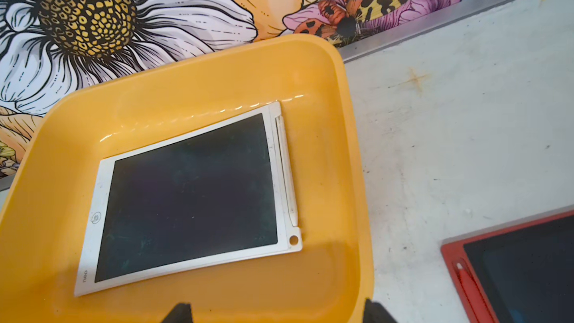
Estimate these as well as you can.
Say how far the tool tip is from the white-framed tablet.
219 mm
